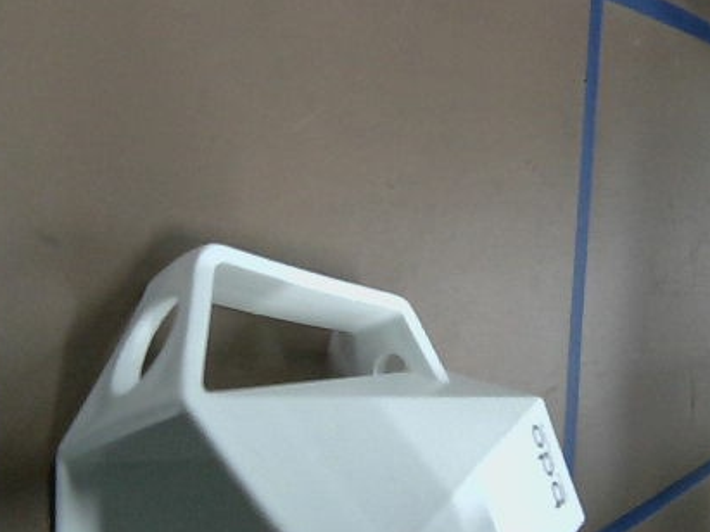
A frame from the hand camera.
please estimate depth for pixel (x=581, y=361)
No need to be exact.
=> 33 cm.
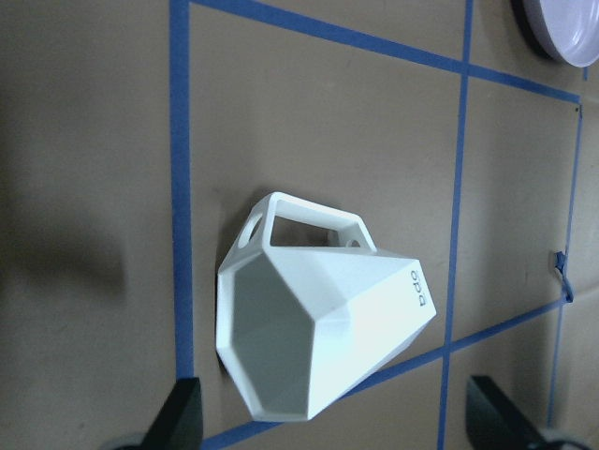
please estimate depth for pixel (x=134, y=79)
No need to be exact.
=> 20 cm.
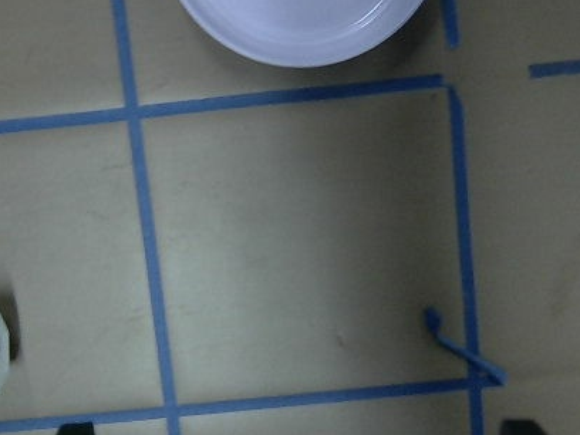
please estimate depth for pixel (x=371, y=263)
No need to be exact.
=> 51 cm.
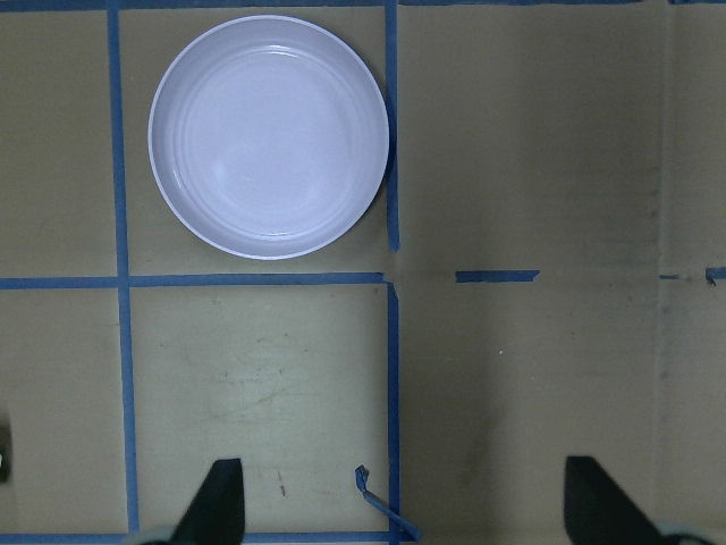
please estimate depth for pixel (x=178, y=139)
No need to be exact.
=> 45 cm.
